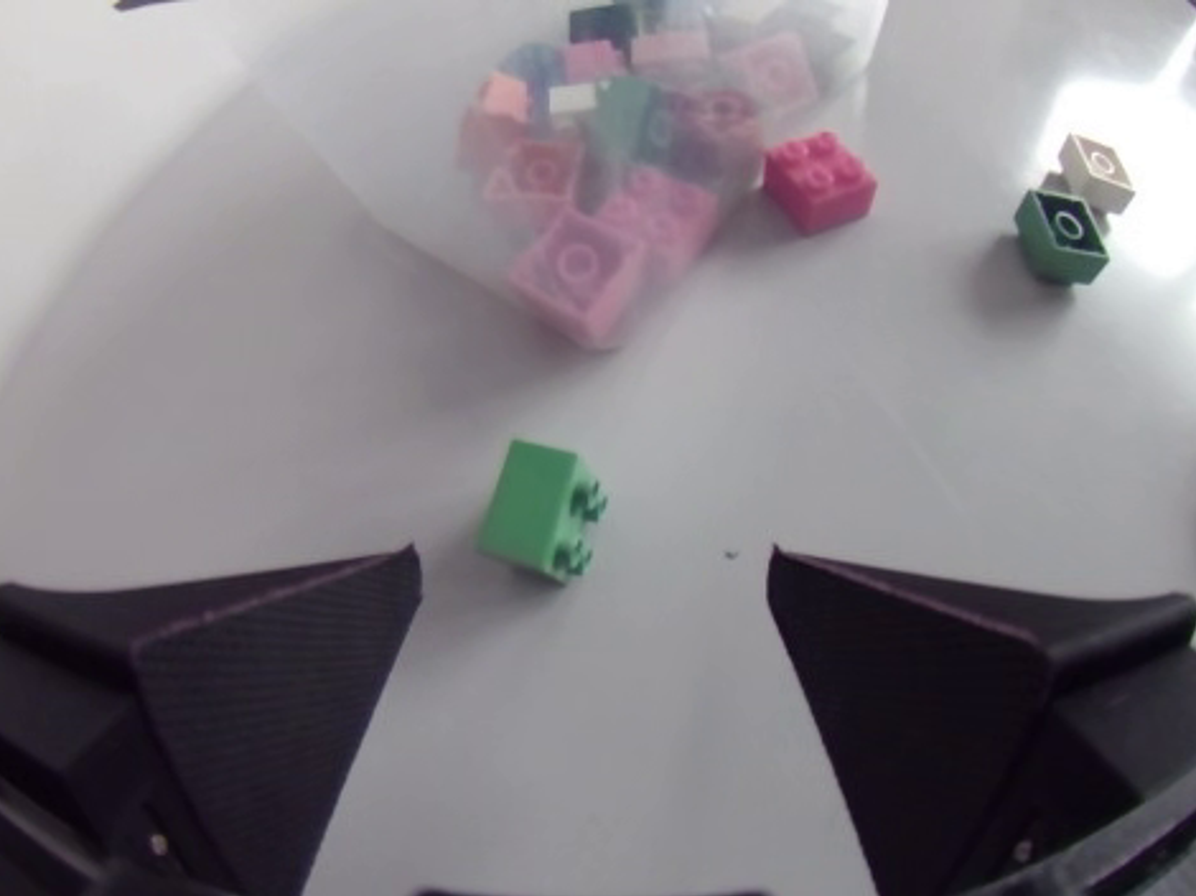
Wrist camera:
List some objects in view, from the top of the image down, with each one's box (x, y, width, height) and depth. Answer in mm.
pink toy brick: [631, 31, 79, 50], 208 mm
pink toy brick: [562, 41, 67, 43], 212 mm
pink toy brick: [763, 132, 115, 102], 180 mm
pink toy brick: [595, 165, 123, 118], 177 mm
green toy brick: [1015, 188, 94, 97], 161 mm
pink toy brick: [509, 209, 135, 140], 173 mm
green toy brick: [478, 440, 130, 143], 143 mm

